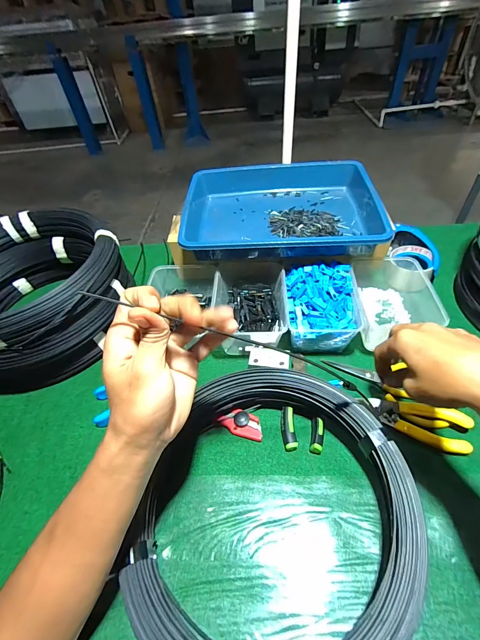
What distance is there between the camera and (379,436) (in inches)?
12.66

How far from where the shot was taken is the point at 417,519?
26.8 centimetres

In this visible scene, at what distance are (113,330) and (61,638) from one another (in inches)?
9.55

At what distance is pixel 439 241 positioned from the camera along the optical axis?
2.206 feet

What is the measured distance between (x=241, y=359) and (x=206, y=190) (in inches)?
15.26

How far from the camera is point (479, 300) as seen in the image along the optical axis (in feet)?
1.584

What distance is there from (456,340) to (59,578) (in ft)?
1.222

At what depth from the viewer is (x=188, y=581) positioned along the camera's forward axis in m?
0.304

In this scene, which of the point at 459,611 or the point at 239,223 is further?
the point at 239,223

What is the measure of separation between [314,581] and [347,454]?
0.468ft

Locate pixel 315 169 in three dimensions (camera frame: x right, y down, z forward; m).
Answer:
(0.163, -0.319, 0.656)

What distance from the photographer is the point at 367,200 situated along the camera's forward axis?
1.842ft

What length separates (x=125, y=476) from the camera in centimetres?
23.0

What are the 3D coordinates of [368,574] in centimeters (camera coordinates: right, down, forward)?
(13.1, 25.8, 28.8)

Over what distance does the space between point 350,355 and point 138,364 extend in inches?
14.65

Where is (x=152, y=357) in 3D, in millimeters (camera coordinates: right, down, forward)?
(-64, 28, 227)

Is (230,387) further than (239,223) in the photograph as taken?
No

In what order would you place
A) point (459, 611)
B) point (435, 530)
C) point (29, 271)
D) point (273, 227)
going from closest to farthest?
point (459, 611)
point (435, 530)
point (273, 227)
point (29, 271)

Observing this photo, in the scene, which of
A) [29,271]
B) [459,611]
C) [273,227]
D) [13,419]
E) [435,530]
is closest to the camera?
[459,611]

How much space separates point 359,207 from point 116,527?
0.619 metres

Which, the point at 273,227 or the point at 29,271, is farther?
the point at 29,271

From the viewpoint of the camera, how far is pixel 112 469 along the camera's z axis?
0.741 ft

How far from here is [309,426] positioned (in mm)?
412
